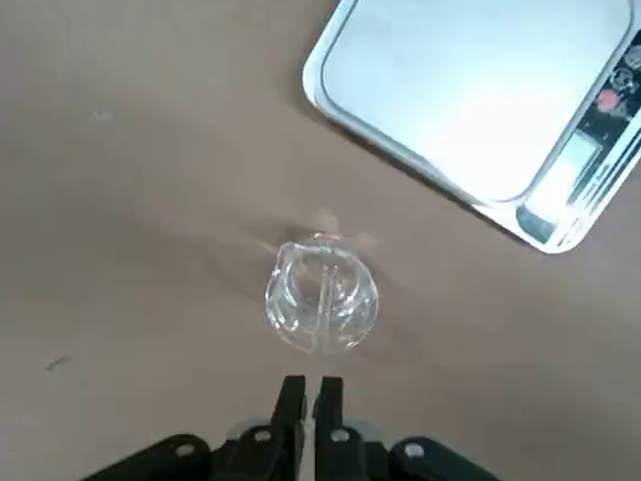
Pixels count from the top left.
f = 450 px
range to the surface at x=585, y=431 (centimeters) ... 32
range to the surface at x=245, y=102 (centimeters) ... 29
range to the surface at x=272, y=171 (centimeters) ... 29
range to the surface at x=640, y=186 (centimeters) ... 29
range to the surface at x=14, y=400 (centimeters) ... 32
range to the surface at x=364, y=442 (centimeters) ... 11
